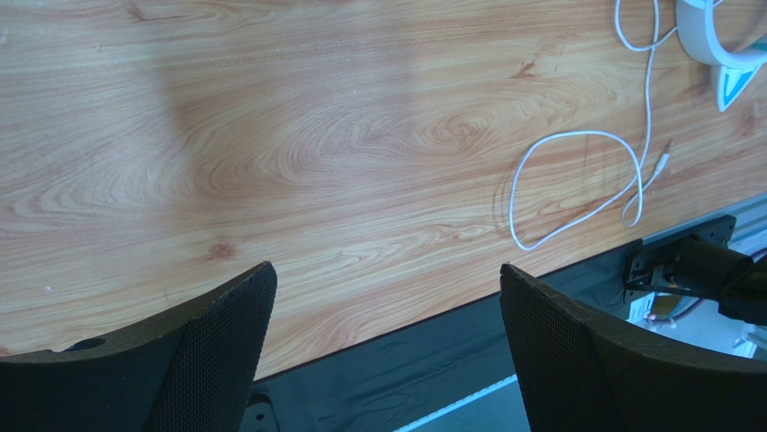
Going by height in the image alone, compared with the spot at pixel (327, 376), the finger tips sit higher.
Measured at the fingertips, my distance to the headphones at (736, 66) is 0.423 m.
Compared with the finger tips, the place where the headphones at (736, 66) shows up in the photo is higher.
